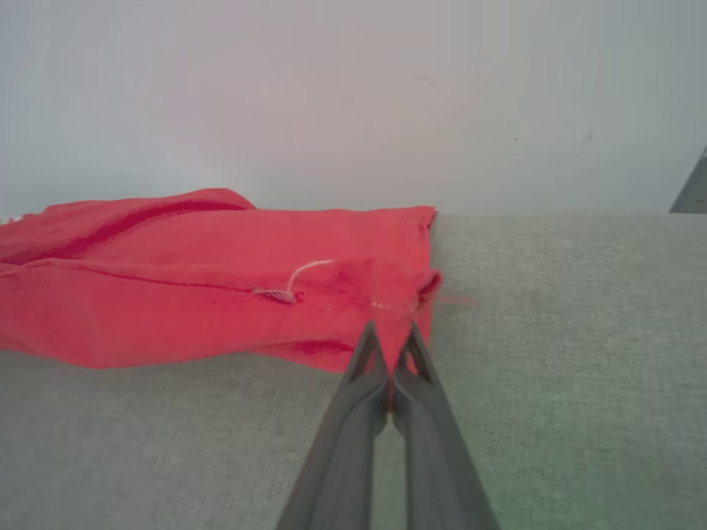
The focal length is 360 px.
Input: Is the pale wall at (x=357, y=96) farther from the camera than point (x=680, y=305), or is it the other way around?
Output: From the camera's viewpoint, the farther of the pale wall at (x=357, y=96) and point (x=680, y=305) is the pale wall at (x=357, y=96).
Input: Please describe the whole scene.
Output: Two dark gripper fingers reach in from the bottom of the view and meet at a piece of red fabric. The fabric lies loosely folded on a greyish surface, extending off the left edge. Behind it is a plain, pale wall.
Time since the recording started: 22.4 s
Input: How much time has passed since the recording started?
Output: 22.4 seconds
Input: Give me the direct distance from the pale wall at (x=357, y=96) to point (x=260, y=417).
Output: In the real scene, the pale wall at (x=357, y=96) and point (x=260, y=417) are separated by 308 mm, point to point.
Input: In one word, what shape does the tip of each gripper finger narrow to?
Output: Pointed
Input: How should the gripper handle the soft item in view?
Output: Pinch it gently by an edge or corner and lift slowly so it doesn't snag or bunch up.
